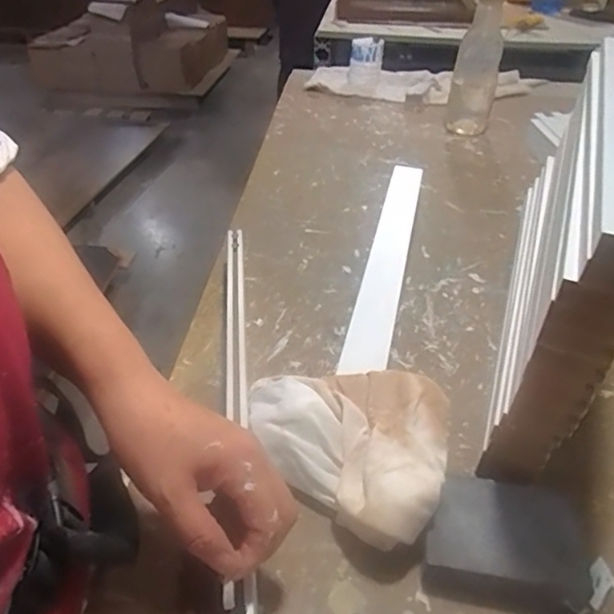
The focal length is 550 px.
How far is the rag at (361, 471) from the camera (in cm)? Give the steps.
Edges: (250, 428), (449, 428)
Real size ≈ 15.1 cm
Size in the image = 449 - 250 = 199 px
Distance from the camera = focal length * real size / size in the image = 550 * 15.1 / 199 = 41.7 cm
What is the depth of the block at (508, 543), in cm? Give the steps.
Edges: (426, 533), (591, 585)
Real size ≈ 11.3 cm
Size in the image = sqrt((591 - 426)^2 + (585 - 533)^2) = 173 px
Distance from the camera = focal length * real size / size in the image = 550 * 11.3 / 173 = 35.9 cm
